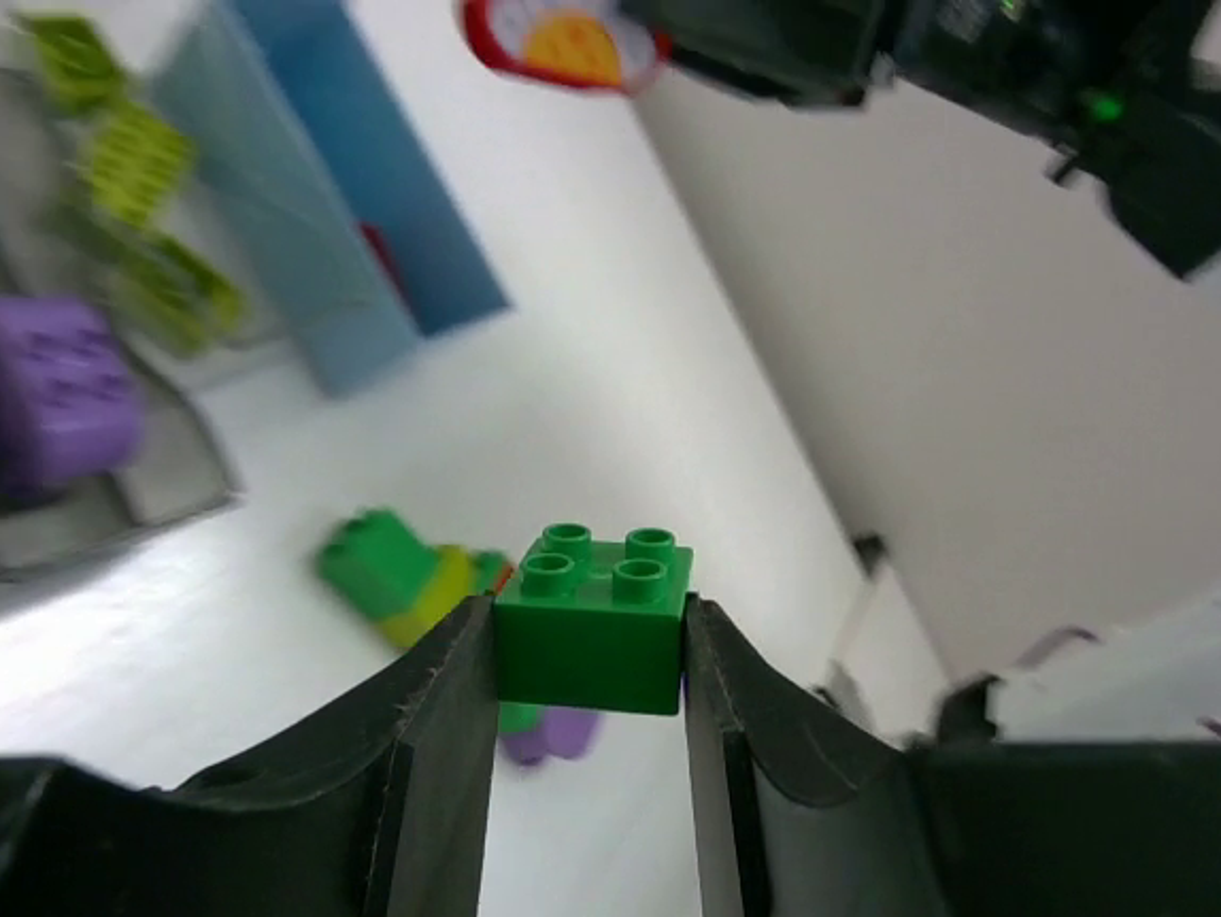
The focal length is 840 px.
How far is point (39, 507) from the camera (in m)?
0.297
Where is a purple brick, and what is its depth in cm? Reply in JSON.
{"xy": [41, 373], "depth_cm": 26.2}
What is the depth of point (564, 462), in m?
0.533
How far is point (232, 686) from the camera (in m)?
0.333
